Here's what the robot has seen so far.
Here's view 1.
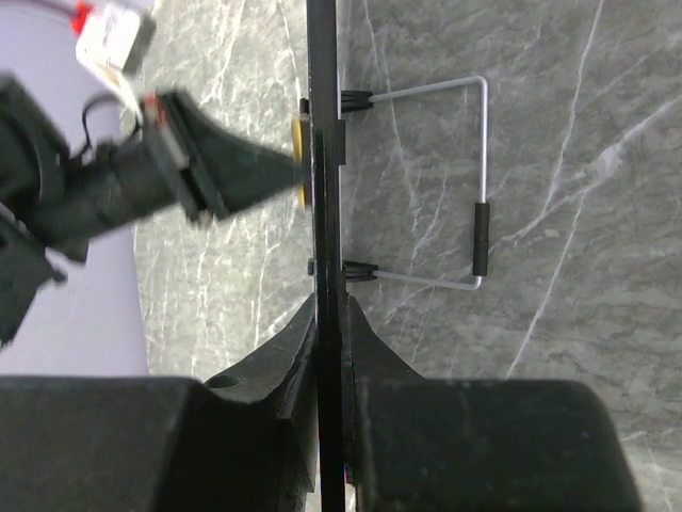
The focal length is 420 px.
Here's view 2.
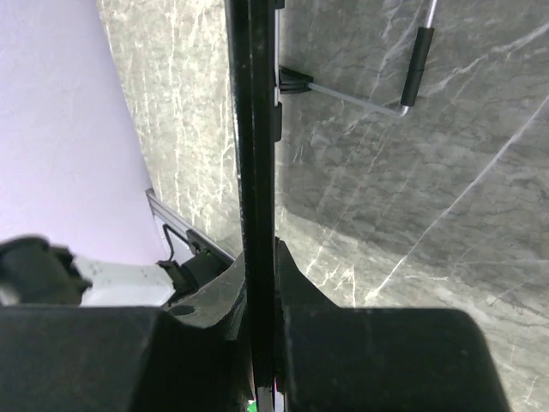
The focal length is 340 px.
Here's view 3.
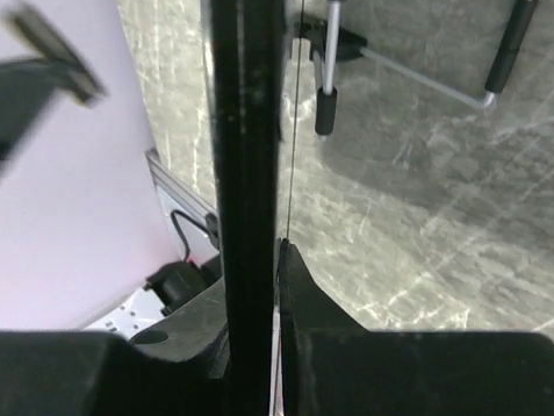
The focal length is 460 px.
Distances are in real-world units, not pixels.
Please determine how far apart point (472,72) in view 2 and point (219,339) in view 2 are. 0.241 metres
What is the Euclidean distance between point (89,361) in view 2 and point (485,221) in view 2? 0.283 metres
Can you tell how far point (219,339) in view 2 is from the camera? 0.046 metres
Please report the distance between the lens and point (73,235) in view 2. 0.771 metres
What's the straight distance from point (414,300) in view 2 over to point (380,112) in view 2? 0.194 metres
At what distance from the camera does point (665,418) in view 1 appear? 0.247 metres
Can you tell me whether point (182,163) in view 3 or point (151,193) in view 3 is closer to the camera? Point (182,163) in view 3
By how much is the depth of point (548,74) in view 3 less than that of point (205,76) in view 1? 0.288 metres
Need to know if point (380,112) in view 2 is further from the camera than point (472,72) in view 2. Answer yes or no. Yes
